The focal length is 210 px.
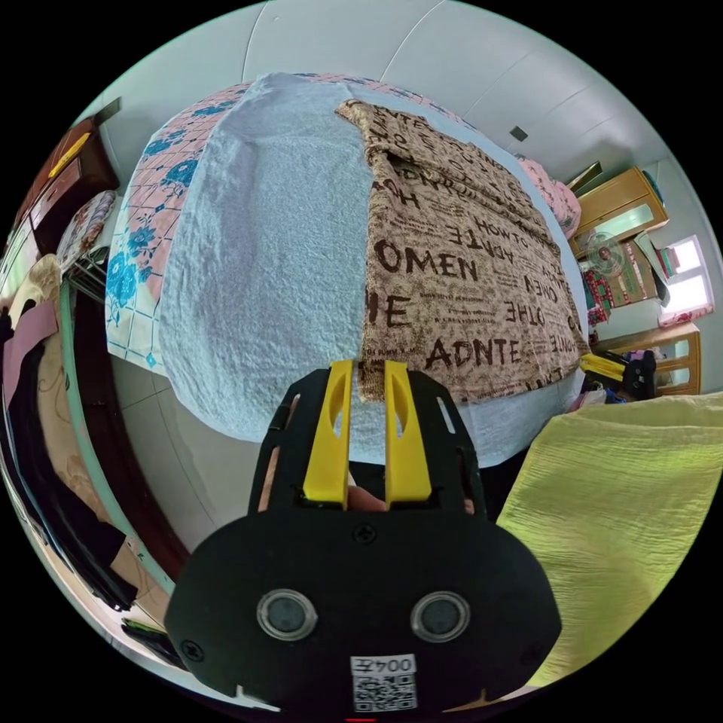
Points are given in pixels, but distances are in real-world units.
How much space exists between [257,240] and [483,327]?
1.199 feet

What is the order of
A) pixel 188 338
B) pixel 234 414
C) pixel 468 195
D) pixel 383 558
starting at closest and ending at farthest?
pixel 383 558 < pixel 188 338 < pixel 234 414 < pixel 468 195

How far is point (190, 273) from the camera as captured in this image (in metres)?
0.181

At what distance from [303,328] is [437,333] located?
180mm

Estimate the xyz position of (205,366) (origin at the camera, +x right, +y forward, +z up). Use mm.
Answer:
(-164, 188, 1)

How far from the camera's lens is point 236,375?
0.661 feet

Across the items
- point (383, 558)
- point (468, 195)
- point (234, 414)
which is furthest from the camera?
point (468, 195)

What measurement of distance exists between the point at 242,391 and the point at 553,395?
0.638 m

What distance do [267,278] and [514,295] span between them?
47.0cm

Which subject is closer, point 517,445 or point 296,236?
point 296,236

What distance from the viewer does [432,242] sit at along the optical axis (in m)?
0.312

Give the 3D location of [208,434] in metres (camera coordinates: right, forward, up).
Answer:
(-0.792, 0.899, -0.347)

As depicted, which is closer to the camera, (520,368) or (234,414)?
(234,414)

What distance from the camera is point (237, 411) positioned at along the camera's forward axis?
209mm

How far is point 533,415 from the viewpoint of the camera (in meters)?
0.361

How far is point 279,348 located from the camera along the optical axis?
0.224 metres

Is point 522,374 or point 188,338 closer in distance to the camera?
point 188,338

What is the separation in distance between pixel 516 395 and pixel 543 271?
0.446 metres

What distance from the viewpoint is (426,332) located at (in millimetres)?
282

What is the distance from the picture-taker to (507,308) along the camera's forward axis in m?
0.359

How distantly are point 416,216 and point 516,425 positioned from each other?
424mm

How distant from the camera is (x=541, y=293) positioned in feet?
1.408

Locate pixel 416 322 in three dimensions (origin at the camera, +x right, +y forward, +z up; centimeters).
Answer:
(7.4, 27.9, 6.1)
